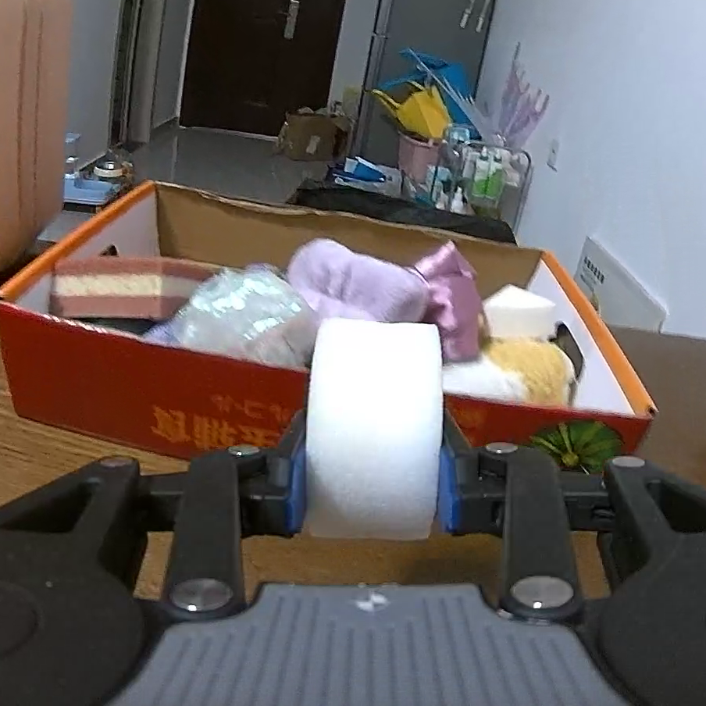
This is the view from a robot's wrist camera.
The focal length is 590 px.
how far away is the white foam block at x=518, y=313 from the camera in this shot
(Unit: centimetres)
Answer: ~33.1 centimetres
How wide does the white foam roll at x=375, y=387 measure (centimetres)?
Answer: ~2.9 centimetres
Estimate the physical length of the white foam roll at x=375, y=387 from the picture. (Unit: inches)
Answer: ~2.0 inches
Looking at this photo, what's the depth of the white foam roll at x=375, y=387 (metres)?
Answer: ~0.128 metres
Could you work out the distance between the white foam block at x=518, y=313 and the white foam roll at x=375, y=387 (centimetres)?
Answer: ~22.0 centimetres
